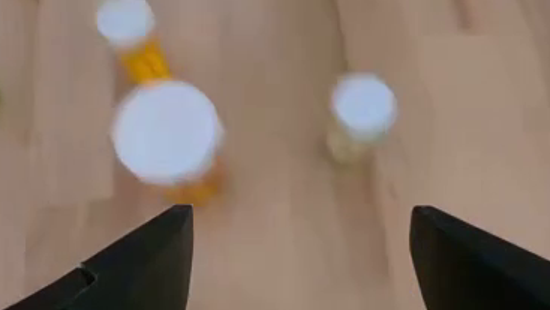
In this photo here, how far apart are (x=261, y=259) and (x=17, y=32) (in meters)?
0.20

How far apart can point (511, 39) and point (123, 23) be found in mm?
226

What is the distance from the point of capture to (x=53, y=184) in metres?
0.26

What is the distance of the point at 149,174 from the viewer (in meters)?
0.20

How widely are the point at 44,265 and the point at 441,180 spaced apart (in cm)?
21.5

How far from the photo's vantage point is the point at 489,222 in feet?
0.85

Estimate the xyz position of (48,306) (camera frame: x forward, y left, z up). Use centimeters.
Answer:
(6.1, 2.9, -1.9)

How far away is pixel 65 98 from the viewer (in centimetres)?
27.9

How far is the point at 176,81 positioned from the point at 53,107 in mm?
72

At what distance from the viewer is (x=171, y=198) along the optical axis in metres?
0.26

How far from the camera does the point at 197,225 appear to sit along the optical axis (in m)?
0.26

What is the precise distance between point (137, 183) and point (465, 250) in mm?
209

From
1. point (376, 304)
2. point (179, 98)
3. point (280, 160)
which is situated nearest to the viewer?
point (179, 98)

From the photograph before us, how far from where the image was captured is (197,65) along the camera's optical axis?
287 millimetres

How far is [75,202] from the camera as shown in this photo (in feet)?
0.85

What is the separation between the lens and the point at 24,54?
0.29m

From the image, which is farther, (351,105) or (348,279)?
(348,279)

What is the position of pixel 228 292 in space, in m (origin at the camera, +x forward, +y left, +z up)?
(0.246, 0.024, -0.069)

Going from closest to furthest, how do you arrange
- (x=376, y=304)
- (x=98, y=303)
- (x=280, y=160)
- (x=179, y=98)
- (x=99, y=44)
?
(x=98, y=303), (x=179, y=98), (x=376, y=304), (x=280, y=160), (x=99, y=44)

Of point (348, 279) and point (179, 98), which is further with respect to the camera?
point (348, 279)

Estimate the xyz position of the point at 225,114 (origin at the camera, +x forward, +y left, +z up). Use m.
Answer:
(0.277, 0.028, 0.023)

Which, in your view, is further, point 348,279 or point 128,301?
point 348,279

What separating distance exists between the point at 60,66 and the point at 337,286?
20.3 centimetres
